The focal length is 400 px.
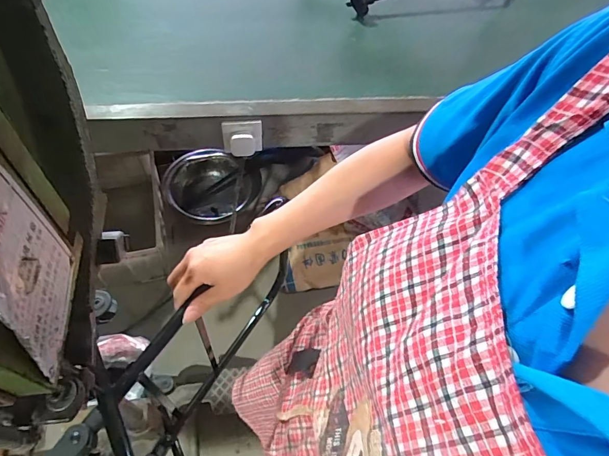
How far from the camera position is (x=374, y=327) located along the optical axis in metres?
0.261

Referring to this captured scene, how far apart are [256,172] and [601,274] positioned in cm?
158.1

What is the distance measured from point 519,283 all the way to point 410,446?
0.097m

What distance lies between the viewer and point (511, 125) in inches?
10.73

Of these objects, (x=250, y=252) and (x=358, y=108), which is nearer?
(x=250, y=252)

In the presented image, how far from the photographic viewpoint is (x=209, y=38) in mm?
1022

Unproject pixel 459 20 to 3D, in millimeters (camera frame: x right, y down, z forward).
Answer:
(451, -614, 1195)

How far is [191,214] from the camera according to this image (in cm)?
159.0

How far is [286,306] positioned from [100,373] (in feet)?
3.655

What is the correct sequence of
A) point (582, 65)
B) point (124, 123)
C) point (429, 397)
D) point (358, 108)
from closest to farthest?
point (429, 397) < point (582, 65) < point (124, 123) < point (358, 108)

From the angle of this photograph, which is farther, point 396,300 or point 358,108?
point 358,108

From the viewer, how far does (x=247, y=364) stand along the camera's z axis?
4.287 ft

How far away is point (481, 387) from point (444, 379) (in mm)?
19

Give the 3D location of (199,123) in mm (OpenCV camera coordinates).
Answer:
(-227, -224, 830)

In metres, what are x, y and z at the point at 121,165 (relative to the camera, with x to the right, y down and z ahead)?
(-0.793, -0.275, 1.657)

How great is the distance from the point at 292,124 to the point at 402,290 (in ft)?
2.237

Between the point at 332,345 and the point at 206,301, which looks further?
the point at 206,301

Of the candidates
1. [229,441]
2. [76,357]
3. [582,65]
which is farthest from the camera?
[229,441]

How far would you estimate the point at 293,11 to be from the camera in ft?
3.751

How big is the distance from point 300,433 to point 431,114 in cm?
34.7

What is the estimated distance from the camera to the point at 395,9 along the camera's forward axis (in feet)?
3.626

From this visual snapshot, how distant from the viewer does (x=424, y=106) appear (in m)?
0.899

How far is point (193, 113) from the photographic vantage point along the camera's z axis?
2.677 feet
